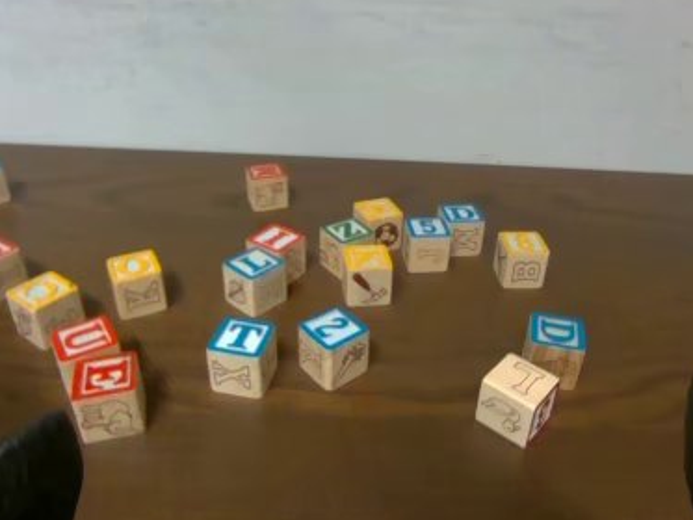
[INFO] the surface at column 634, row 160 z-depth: 61.6 centimeters
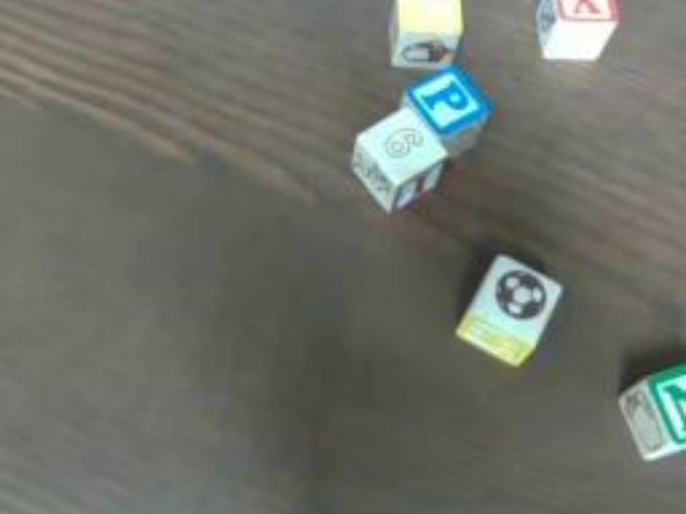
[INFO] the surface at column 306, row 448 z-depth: 35.6 centimeters
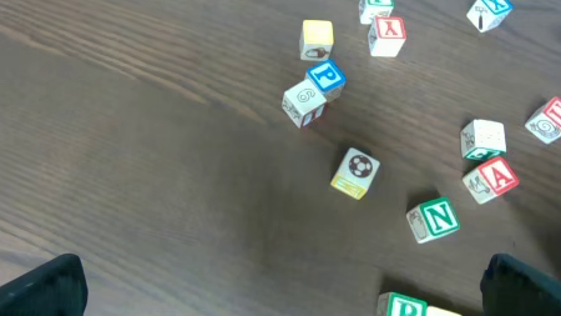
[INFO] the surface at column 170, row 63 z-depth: 41.6 centimeters
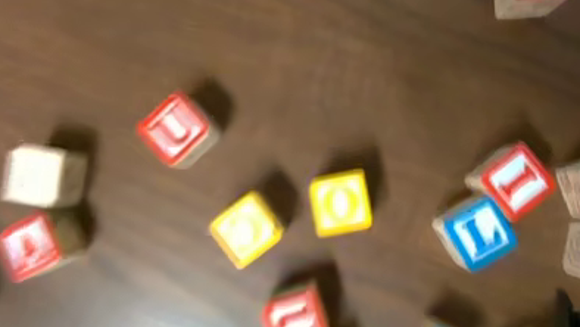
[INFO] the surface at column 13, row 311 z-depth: 30.3 centimeters
